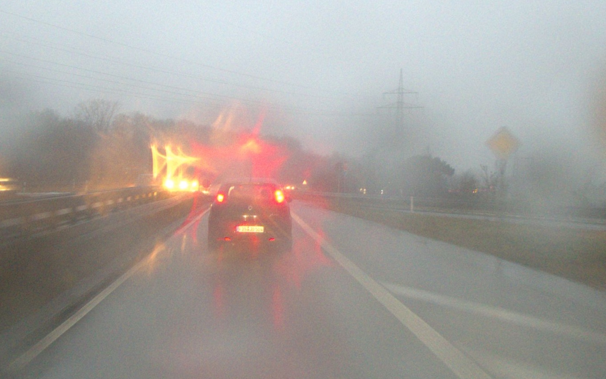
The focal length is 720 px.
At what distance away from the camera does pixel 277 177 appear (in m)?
13.0

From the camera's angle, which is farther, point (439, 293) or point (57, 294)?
point (439, 293)

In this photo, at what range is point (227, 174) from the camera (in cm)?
1275

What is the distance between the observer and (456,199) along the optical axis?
18.0 m

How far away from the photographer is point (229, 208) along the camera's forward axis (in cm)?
1283

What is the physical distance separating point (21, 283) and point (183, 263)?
11.9 feet

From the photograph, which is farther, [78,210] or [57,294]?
[78,210]

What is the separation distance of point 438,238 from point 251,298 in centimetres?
915

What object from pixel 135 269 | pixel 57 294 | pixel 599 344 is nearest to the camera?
pixel 599 344

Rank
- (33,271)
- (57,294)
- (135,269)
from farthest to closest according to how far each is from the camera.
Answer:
(135,269) → (33,271) → (57,294)

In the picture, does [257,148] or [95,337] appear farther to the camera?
[257,148]

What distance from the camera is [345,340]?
6932 millimetres

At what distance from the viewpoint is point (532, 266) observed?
14248 mm

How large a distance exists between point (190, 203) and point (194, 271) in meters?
1.15

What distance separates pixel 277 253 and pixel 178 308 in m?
5.24

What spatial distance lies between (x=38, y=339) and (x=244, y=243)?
6555 mm

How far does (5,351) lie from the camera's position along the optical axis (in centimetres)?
625

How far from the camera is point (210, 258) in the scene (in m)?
12.8

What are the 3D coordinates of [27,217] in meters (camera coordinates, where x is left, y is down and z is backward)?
(3.78, 0.38, -9.73)

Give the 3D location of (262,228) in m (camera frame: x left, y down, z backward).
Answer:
(0.72, 0.67, -12.89)

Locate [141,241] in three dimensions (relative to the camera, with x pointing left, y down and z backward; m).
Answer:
(3.49, 1.08, -15.42)

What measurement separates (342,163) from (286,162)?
50088 mm

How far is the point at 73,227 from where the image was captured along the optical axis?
12377 millimetres
